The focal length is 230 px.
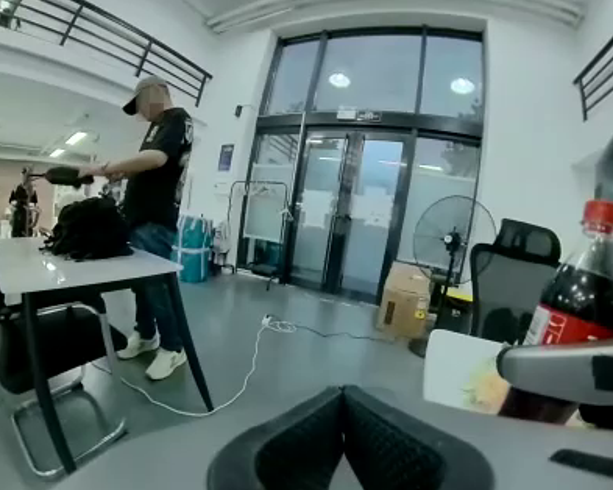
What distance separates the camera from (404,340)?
203.1 centimetres

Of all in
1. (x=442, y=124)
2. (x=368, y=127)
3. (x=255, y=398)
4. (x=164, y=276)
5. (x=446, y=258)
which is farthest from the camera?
(x=368, y=127)

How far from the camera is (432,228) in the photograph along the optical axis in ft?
6.726

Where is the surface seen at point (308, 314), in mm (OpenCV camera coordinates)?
(7, 758, 2501)

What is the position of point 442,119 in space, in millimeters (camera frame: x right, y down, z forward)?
(1758, -1752, 2691)

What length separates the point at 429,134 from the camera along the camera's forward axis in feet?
9.275

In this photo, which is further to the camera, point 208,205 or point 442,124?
point 208,205

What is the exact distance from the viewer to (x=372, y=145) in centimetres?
317.1

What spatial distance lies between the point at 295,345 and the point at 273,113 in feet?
12.173

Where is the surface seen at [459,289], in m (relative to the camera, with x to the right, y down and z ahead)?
(1.773, 0.493, 2.346)

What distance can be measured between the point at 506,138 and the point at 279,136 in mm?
3255

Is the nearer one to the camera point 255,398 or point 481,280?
point 481,280

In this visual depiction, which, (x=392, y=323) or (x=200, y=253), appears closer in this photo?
(x=392, y=323)

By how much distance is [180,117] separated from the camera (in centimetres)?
115.2

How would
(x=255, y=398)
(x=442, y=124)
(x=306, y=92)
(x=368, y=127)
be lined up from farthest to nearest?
1. (x=306, y=92)
2. (x=368, y=127)
3. (x=442, y=124)
4. (x=255, y=398)

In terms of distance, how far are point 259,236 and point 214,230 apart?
0.709m

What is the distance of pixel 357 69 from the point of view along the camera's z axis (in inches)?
128.17

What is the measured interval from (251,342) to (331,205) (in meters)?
2.266

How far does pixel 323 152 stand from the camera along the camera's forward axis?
3462 mm

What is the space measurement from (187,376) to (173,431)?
16.75 inches

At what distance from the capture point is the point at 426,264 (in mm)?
2282

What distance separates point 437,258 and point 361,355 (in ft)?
3.976

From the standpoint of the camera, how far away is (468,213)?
1868mm
